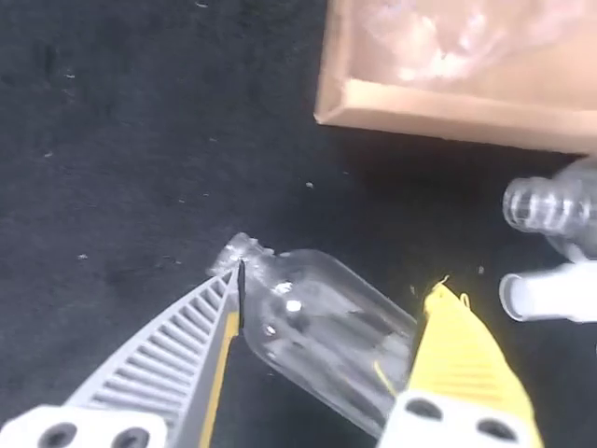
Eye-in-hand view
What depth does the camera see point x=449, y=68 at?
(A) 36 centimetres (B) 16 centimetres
B
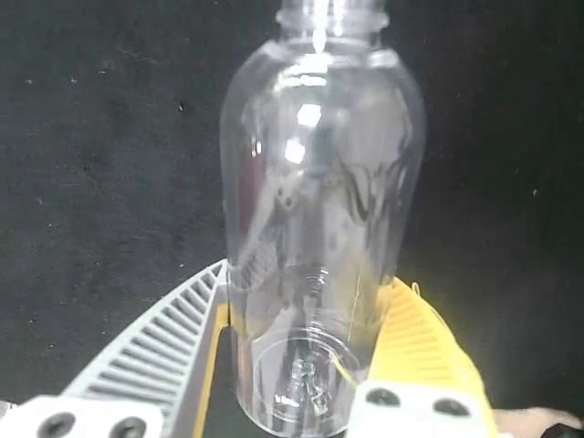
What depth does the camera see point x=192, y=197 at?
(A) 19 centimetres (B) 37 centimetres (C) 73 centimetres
A
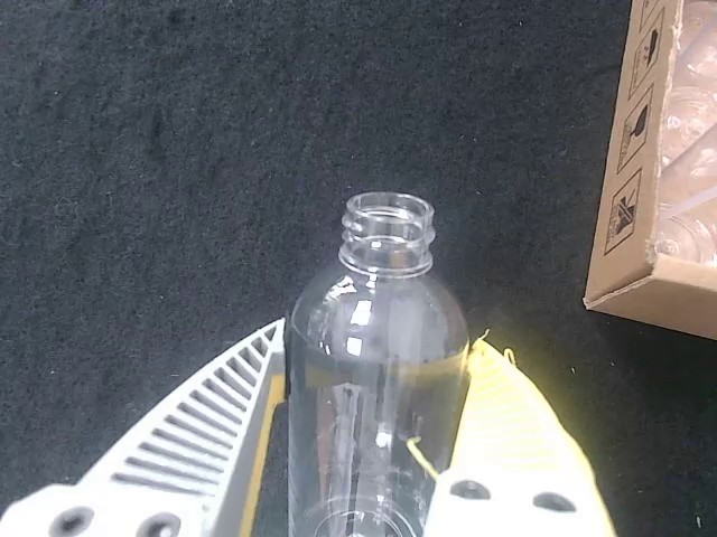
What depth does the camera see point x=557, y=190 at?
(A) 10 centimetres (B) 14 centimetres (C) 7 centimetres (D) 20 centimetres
D
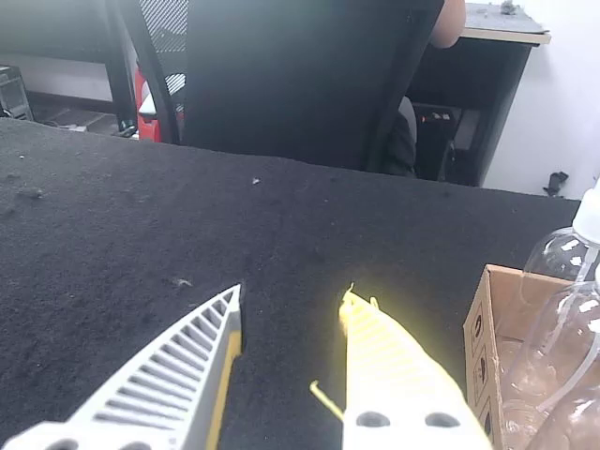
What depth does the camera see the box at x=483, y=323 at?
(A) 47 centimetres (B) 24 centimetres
B
